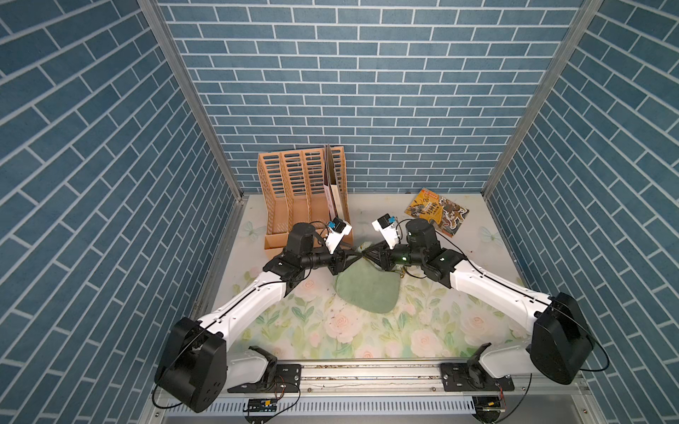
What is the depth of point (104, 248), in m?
0.585
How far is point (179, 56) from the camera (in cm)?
80.6
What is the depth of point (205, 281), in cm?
99.9
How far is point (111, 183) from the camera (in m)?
0.605
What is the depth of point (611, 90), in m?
0.671
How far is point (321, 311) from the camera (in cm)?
87.9
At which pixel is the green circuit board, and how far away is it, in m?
(254, 404), 0.731 m
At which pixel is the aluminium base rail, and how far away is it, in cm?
(327, 380), 76.2 cm
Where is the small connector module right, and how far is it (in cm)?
(483, 403), 73.1 cm
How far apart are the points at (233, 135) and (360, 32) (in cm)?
60.1
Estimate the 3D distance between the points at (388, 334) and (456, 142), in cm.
77.9
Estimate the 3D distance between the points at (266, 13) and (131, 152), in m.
0.523
